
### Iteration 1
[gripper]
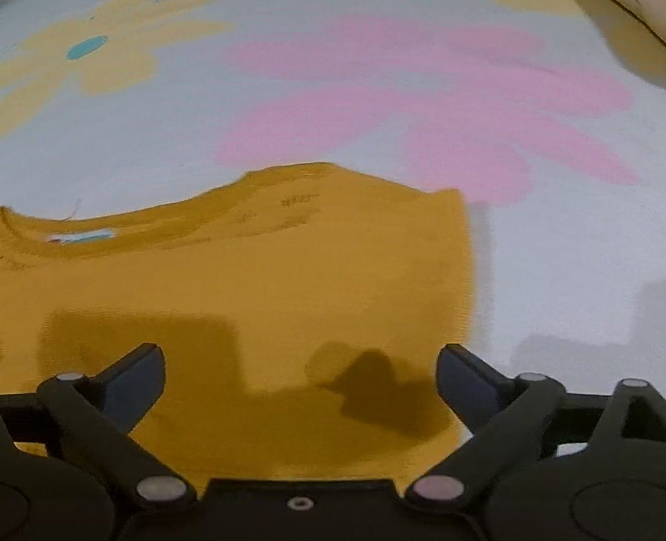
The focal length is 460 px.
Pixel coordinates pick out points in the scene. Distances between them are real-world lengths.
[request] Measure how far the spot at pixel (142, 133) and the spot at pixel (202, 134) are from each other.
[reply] ~5.0 cm
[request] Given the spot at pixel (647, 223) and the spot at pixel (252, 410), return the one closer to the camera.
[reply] the spot at pixel (252, 410)
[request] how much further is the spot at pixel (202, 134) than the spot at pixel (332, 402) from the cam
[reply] ~10.8 cm

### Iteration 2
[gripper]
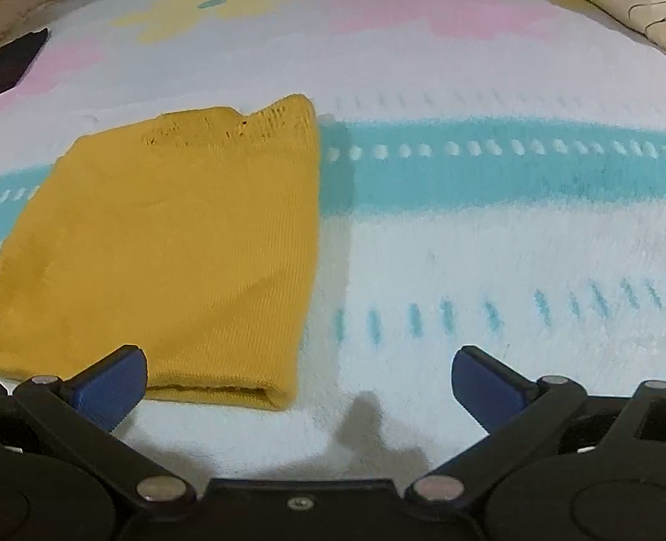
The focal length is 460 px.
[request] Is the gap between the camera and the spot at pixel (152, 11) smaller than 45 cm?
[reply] no
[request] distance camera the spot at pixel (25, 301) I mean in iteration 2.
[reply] ~24.6 cm
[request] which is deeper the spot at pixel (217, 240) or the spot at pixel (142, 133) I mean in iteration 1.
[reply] the spot at pixel (142, 133)
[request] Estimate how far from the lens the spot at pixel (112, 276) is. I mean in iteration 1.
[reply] ~24.0 cm
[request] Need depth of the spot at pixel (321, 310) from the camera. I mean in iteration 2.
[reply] ~23.6 cm
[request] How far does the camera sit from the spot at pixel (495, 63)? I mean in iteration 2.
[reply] ~40.8 cm
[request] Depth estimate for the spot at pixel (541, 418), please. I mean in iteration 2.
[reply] ~7.7 cm
